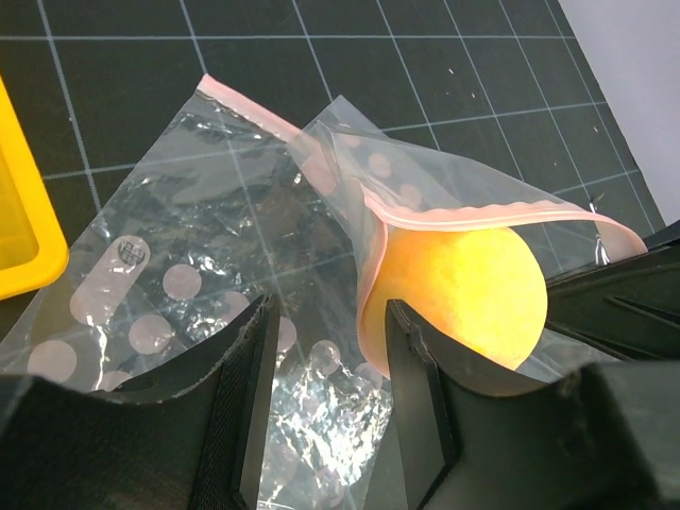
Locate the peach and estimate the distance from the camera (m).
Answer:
(469,286), 0.152 m

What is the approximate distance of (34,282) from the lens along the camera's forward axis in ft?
0.686

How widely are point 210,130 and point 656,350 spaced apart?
0.320 meters

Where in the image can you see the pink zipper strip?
[469,218]

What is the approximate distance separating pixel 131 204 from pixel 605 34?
70.9cm

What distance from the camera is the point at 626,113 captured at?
60.7cm

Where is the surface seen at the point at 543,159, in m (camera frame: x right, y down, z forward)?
(0.244, -0.118, 0.500)

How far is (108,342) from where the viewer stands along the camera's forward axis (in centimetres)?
26.4

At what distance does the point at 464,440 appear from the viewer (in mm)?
62

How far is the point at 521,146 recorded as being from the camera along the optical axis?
490mm

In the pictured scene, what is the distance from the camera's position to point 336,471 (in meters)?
0.301

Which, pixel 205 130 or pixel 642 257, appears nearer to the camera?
pixel 642 257

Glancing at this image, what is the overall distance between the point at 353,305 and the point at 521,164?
284 mm

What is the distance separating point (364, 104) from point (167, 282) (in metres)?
0.250

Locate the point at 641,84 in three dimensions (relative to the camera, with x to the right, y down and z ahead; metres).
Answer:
(0.439, -0.253, 0.603)

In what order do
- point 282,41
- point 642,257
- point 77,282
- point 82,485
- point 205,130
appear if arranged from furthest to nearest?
1. point 282,41
2. point 205,130
3. point 77,282
4. point 642,257
5. point 82,485

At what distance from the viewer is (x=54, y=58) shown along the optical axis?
29.9cm

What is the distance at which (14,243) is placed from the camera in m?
0.256

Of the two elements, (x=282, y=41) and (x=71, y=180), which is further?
(x=282, y=41)
